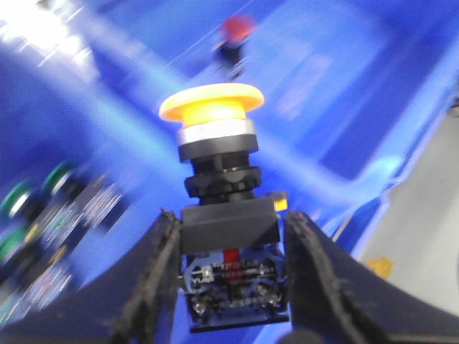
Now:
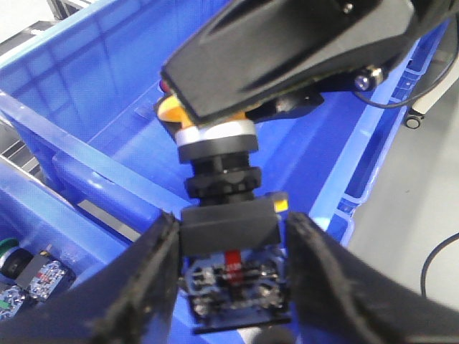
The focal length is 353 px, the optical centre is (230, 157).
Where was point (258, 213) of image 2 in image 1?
moved
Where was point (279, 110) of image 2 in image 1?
moved
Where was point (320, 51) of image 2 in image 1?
out of view
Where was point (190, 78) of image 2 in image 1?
moved
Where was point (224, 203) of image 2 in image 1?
moved
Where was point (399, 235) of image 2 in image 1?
[429, 221]
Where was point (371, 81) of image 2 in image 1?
moved
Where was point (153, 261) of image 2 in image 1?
on the gripper
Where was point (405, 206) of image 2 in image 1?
[440, 194]
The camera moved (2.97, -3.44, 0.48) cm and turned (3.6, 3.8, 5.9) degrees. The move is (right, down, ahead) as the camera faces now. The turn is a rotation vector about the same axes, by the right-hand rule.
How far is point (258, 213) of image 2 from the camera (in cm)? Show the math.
In image 1: it moved, so can't triangulate
Estimated depth ≈ 11.4 cm
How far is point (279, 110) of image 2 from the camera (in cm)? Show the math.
In image 1: it moved, so can't triangulate
Estimated depth ≈ 13.6 cm
